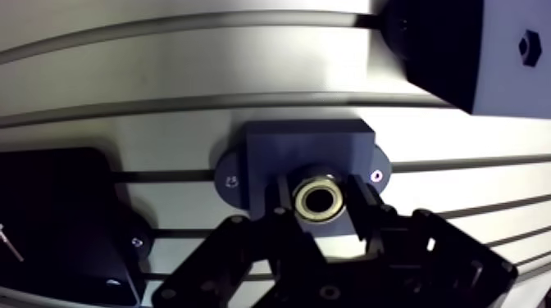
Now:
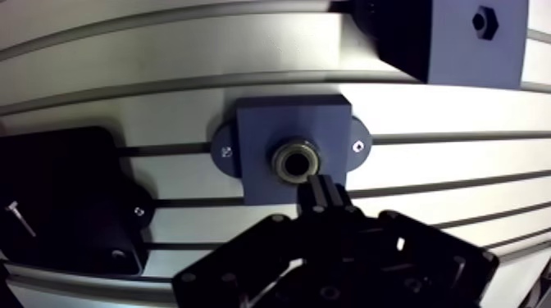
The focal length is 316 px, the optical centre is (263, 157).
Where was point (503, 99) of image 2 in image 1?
[526, 123]
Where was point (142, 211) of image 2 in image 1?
[140, 242]
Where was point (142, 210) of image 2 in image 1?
[140, 241]
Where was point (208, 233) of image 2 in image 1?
hidden
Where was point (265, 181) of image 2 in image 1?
hidden
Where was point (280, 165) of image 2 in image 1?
[300, 201]
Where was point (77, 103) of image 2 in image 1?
[68, 121]
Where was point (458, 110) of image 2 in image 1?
[483, 136]
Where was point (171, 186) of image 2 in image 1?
[172, 215]
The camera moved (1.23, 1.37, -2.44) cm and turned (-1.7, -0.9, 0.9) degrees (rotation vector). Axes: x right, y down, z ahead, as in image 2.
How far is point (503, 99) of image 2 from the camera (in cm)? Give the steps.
Same point in image 1: (526, 123)
Lens distortion: too large to triangulate
Estimated depth ≈ 21.9 cm
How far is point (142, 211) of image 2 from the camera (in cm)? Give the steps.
Same point in image 1: (140, 242)
Lens distortion: too large to triangulate
Estimated depth ≈ 24.8 cm
